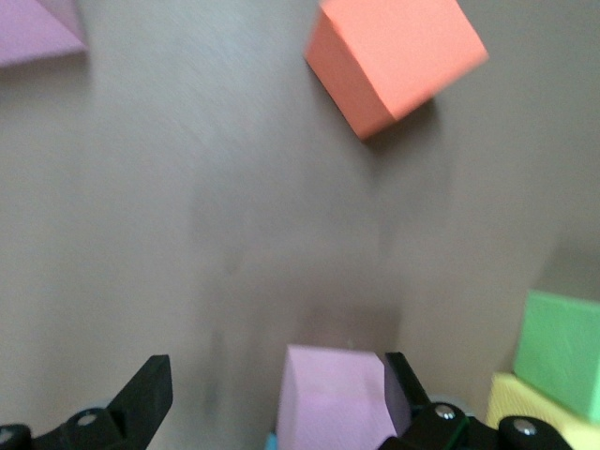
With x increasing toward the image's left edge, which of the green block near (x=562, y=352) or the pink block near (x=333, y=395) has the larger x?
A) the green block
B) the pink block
B)
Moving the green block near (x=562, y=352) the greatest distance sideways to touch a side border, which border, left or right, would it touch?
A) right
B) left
B)
